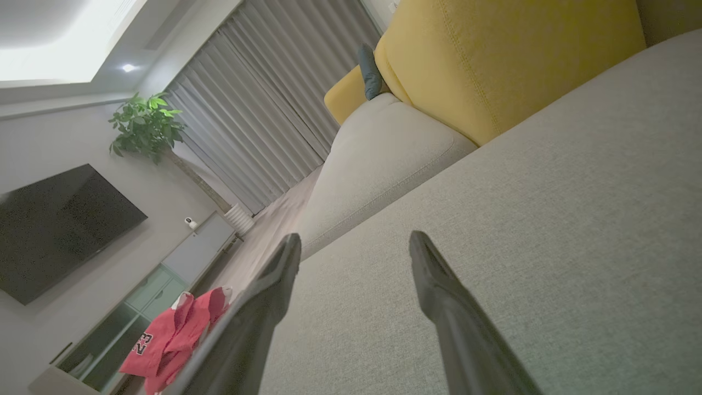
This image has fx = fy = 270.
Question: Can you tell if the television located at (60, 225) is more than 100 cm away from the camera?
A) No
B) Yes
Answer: B

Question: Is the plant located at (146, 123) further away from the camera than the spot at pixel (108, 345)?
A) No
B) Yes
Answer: B

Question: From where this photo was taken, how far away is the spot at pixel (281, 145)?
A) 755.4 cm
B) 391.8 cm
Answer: B

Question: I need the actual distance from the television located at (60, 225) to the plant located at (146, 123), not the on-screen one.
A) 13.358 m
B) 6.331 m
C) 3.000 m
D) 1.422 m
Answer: D

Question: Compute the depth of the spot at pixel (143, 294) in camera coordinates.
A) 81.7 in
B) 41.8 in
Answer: A

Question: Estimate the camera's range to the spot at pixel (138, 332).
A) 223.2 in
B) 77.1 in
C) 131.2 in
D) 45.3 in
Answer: B

